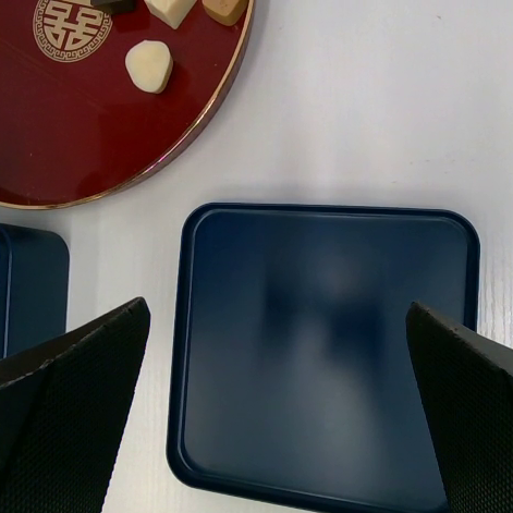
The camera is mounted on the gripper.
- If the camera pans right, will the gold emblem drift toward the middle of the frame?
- No
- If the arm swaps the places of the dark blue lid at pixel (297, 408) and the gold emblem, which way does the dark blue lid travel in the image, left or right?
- Left
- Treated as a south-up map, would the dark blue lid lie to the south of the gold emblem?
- No
